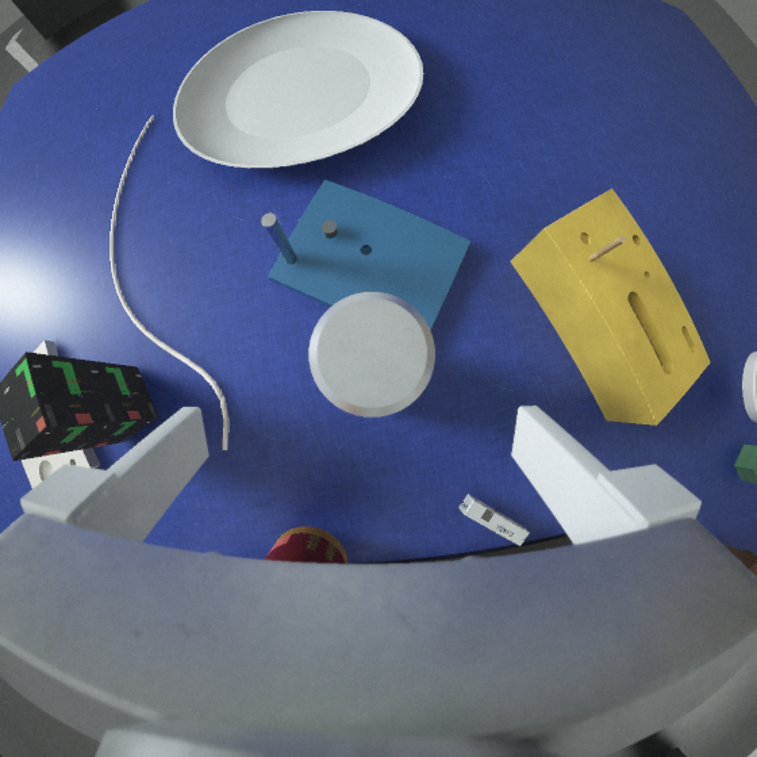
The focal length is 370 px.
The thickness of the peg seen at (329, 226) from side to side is 0.4 in.
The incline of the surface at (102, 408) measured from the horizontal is 90°.
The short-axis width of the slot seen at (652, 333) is 0.5 in.
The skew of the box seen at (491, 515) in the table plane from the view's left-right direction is 33°.
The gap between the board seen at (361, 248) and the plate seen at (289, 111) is 0.7 in.
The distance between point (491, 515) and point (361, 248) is 9.1 in.
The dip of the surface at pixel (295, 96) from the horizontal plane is 0°.
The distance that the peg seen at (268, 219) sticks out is 2.7 in.
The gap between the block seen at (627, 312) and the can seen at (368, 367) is 4.8 in.
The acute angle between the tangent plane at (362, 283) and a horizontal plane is 0°.
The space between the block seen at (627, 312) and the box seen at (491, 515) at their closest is 4.7 in.
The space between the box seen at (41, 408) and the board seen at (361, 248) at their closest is 5.6 in.
